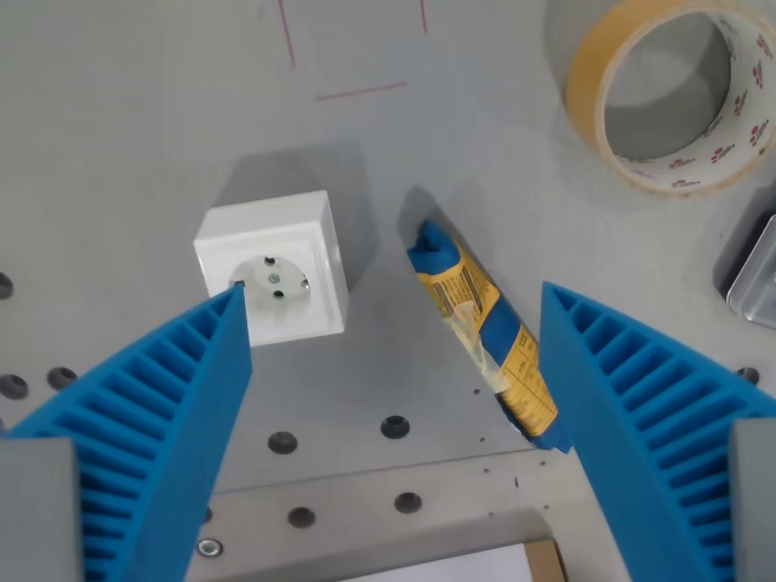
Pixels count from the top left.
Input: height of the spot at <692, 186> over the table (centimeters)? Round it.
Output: It's 5 centimeters up.
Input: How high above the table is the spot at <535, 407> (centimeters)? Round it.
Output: It's 4 centimeters up.
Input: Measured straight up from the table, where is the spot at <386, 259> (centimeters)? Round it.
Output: It's 0 centimeters up.
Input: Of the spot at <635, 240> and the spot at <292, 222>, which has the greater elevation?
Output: It's the spot at <292, 222>.
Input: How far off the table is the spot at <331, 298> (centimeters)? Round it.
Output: It's 5 centimeters up.
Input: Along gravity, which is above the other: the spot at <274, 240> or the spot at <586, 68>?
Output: The spot at <274, 240> is higher.
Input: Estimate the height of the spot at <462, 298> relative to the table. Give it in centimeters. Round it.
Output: Its height is 3 centimeters.
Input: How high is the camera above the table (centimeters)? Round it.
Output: The camera is at 37 centimeters.
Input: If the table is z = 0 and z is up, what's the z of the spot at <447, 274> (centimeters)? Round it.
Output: Its height is 4 centimeters.
